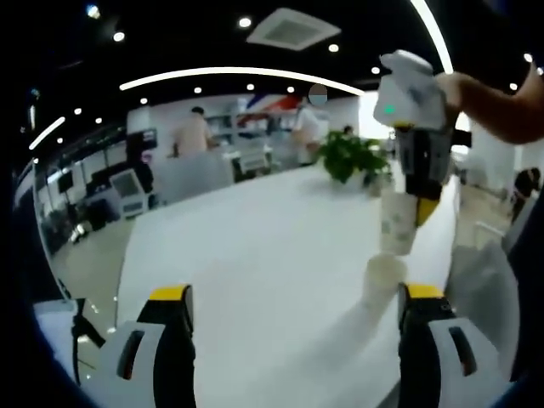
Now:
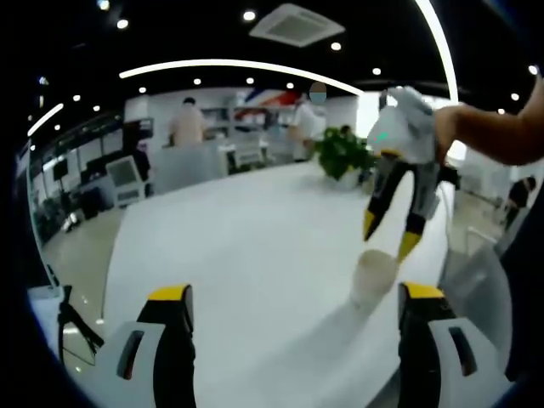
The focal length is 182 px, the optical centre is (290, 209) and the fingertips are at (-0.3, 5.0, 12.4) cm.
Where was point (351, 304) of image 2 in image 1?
[362, 308]
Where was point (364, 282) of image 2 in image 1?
[374, 286]
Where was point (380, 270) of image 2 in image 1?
[389, 273]
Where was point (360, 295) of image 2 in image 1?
[370, 299]
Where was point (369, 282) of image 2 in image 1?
[379, 285]
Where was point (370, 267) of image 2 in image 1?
[379, 270]
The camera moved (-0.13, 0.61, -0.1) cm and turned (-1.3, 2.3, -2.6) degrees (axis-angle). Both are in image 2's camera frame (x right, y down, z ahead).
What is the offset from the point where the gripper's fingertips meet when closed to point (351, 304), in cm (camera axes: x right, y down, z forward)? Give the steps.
Same point in image 1: (362, 308)
Lens distortion: too large to triangulate
Depth by eye: about 30.4 cm
Right of the camera: about 11.9 cm
Down from the camera: about 18.6 cm
From the fingertips = (right, down, depth) - fingertips = (11.9, 18.6, 30.4) - (-0.3, 5.0, 12.4) = (12.2, 13.6, 18.0) cm
Between the fingers? no
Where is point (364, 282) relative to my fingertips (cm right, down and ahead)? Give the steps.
Same point in image 1: (374, 286)
Lens distortion: too large to triangulate
Depth by eye: about 24.4 cm
Right of the camera: about 11.2 cm
Down from the camera: about 11.2 cm
From the fingertips = (right, down, depth) - fingertips = (11.2, 11.2, 24.4) - (-0.3, 5.0, 12.4) = (11.5, 6.2, 12.0) cm
Between the fingers? no
